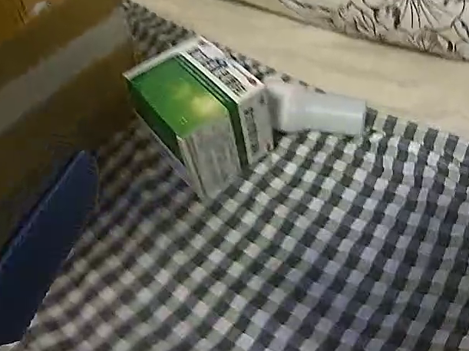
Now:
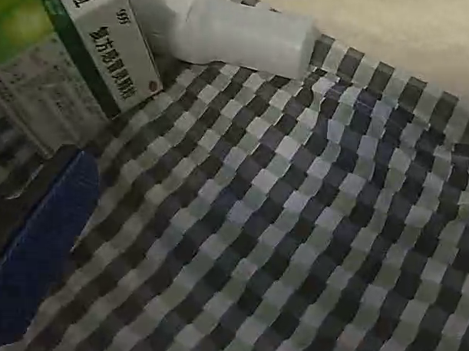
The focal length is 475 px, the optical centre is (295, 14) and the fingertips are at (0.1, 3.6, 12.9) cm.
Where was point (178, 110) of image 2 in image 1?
[284, 162]
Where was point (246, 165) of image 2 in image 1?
[336, 188]
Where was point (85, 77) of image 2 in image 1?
[236, 139]
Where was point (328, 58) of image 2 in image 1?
[375, 122]
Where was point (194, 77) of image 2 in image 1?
[291, 141]
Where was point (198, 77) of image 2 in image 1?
[293, 141]
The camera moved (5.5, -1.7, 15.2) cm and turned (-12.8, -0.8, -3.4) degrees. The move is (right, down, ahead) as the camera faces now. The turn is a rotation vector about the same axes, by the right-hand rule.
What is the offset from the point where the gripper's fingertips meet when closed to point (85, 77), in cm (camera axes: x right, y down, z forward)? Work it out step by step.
Match in image 1: (236, 139)
Lens distortion: too large to triangulate
Estimated depth ≈ 20.4 cm
Right of the camera ≈ -9.8 cm
Down from the camera ≈ 2.9 cm
From the fingertips = (right, down, depth) - fingertips = (-9.8, 2.9, 20.4) - (0.1, 3.6, 12.9) = (-9.9, -0.7, 7.5) cm
Between the fingers? no
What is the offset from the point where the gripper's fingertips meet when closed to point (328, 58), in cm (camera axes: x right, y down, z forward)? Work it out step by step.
Match in image 1: (375, 122)
Lens distortion: too large to triangulate
Estimated depth ≈ 25.5 cm
Right of the camera = (x - centre x) * depth / focal length = (328 - 295) * 25.5 / 475 = 1.8 cm
Down from the camera = (y - centre y) * depth / focal length = (58 - 14) * 25.5 / 475 = 2.4 cm
From the fingertips = (right, down, depth) - fingertips = (1.8, 2.4, 25.5) - (0.1, 3.6, 12.9) = (1.7, -1.2, 12.6) cm
Between the fingers? no
